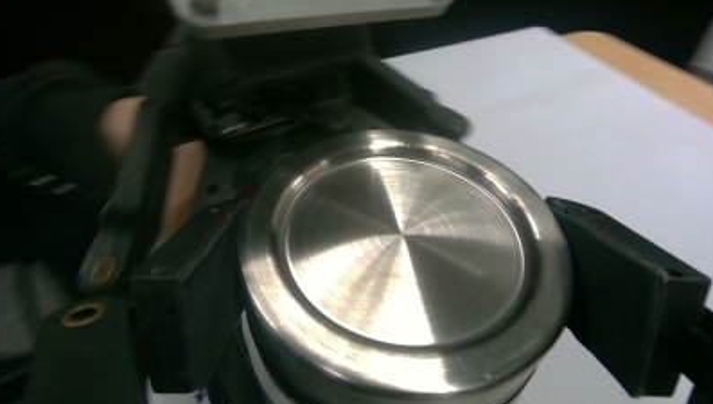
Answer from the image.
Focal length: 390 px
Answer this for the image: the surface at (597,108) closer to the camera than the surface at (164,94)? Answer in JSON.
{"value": false}
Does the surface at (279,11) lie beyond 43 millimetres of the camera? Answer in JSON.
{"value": true}
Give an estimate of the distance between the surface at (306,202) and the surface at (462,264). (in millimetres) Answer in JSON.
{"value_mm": 34}
